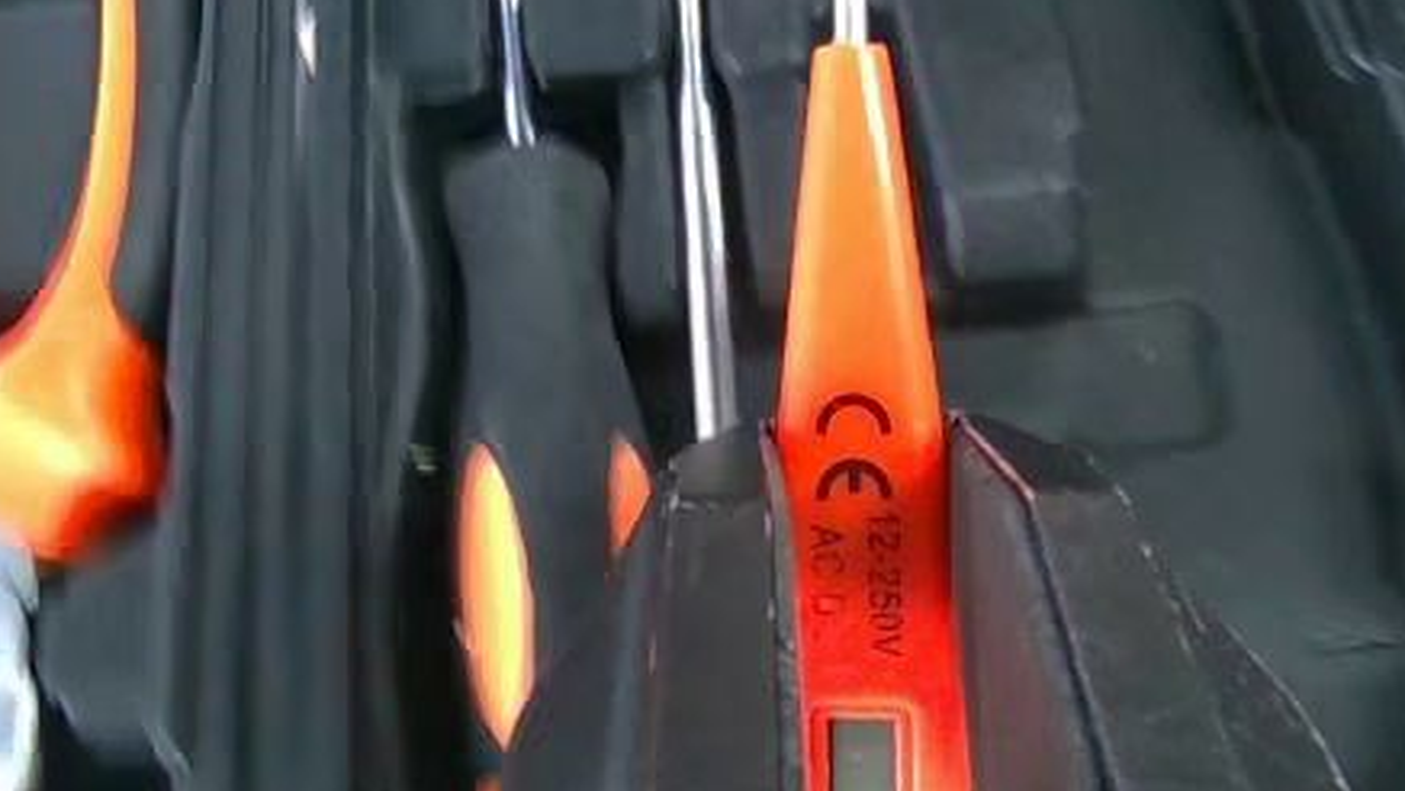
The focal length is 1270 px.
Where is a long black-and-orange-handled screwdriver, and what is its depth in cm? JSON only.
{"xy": [554, 480], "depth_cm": 13.2}
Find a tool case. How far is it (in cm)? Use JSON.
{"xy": [1268, 239], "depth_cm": 15.2}
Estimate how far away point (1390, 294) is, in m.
0.145
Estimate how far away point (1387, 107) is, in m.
0.144
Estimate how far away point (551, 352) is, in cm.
13.8
